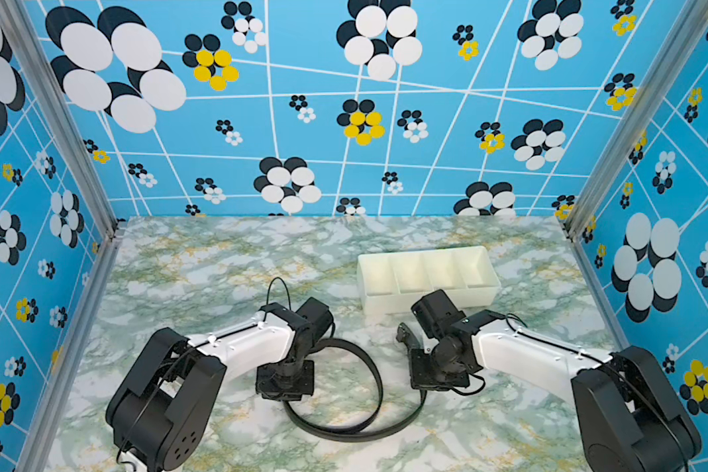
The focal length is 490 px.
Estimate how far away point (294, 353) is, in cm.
72.3
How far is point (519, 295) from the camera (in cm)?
109.5
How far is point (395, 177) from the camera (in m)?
1.172
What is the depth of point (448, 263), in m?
1.121
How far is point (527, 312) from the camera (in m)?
1.063
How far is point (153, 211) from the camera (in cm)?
124.3
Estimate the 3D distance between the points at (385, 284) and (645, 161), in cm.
59.2
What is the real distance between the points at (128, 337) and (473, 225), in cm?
86.5
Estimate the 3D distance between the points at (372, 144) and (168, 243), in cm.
54.3
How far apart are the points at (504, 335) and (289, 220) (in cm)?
70.8
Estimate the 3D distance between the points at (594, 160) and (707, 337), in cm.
45.4
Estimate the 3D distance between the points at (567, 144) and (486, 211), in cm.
24.0
